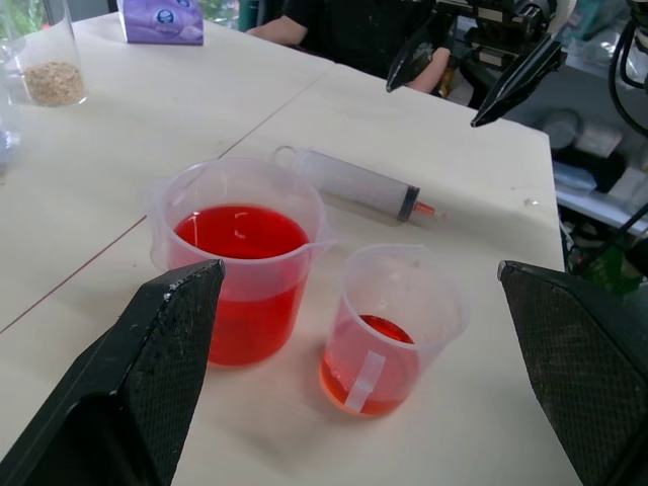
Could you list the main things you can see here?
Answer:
Two beakers of red liquid, a syringe, a white table, a purple package, a person and black grippers
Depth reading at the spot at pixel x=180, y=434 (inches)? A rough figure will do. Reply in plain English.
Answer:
Approximately 3 inches.
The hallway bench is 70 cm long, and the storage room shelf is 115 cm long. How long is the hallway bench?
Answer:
70 cm
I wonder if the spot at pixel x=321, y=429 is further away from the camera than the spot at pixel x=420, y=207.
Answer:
no
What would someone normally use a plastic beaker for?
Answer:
It is used to hold, measure and pour liquids.
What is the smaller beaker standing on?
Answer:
The white table
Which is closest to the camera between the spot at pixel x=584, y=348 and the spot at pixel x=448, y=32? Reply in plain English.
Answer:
The spot at pixel x=584, y=348 is closest.
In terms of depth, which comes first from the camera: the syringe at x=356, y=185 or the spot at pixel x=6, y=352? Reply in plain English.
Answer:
The spot at pixel x=6, y=352 is closer to the camera.
